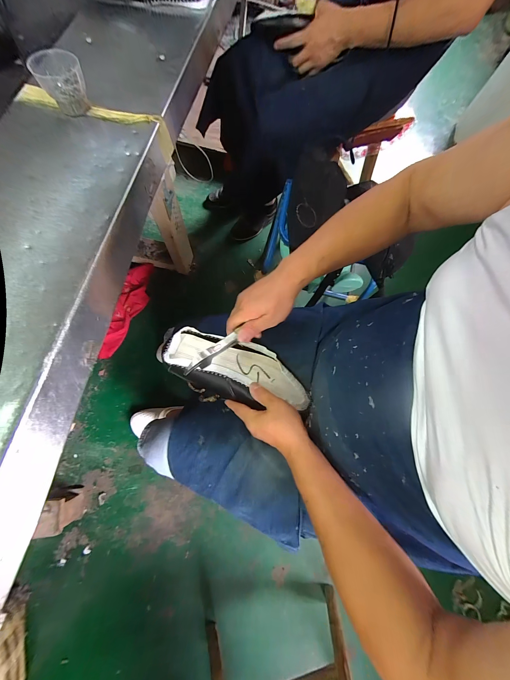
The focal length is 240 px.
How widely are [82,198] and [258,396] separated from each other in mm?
380

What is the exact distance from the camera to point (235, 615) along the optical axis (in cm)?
78.2

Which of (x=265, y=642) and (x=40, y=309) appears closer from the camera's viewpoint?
(x=40, y=309)

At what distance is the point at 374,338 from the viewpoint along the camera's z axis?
0.299 m

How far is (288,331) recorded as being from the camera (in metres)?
0.448

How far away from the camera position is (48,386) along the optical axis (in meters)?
0.272

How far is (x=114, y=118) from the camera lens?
1.240 feet

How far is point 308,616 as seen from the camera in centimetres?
78.4

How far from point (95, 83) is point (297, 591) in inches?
55.89

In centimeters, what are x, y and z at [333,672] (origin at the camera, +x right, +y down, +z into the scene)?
(18.7, 79.6, 57.8)

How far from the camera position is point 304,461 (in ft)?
1.039

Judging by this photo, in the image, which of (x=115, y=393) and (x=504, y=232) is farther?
(x=115, y=393)

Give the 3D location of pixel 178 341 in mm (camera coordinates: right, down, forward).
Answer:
(-129, 3, 407)

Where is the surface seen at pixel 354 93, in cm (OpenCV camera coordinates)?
(26.1, -64.7, 63.4)

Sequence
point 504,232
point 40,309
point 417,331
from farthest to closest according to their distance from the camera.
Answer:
point 40,309
point 417,331
point 504,232

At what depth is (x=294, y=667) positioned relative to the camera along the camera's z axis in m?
0.713

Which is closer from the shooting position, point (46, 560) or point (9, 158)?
point (9, 158)

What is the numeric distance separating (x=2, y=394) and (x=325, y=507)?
0.386m

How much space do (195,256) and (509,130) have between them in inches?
40.57

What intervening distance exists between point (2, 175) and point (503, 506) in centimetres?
62.6

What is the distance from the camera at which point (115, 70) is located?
404 millimetres

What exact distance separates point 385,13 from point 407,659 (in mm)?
1103

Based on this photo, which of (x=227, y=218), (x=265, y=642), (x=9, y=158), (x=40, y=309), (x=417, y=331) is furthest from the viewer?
(x=227, y=218)
